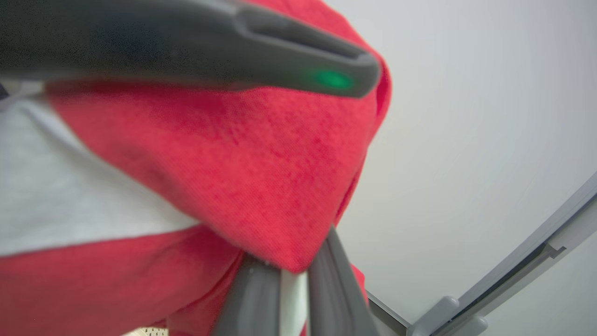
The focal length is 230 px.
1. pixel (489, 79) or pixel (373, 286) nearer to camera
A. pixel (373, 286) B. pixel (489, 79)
B
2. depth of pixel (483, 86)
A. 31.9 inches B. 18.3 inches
B
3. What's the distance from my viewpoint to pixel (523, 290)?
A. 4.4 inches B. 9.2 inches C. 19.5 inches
C
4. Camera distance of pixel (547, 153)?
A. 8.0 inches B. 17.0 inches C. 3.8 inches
B
